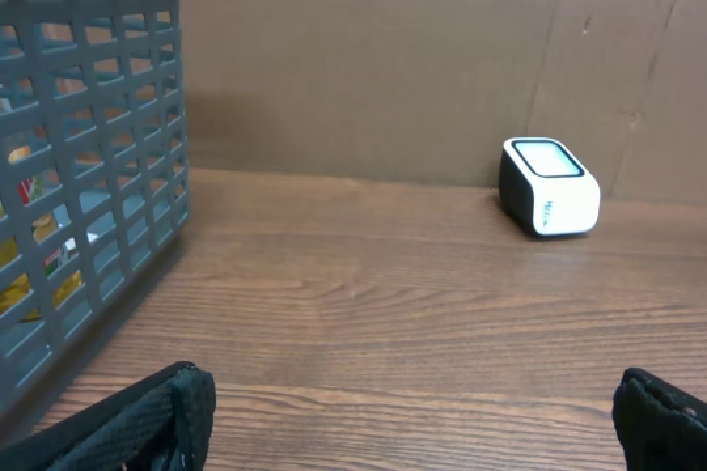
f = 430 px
What depth would a depth sensor at the camera report for the blue-grey basket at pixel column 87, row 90?
A. 0.094 meters
B. 0.150 meters
C. 0.059 meters
D. 0.241 meters
D. 0.241 meters

which direction should the robot hand go, and how much, to face the blue-grey basket straight on
A. right: 0.184 meters, then up: 0.041 meters
B. left: 0.184 meters, then down: 0.041 meters
C. left: 0.184 meters, then up: 0.041 meters
D. right: 0.184 meters, then down: 0.041 meters
C. left: 0.184 meters, then up: 0.041 meters

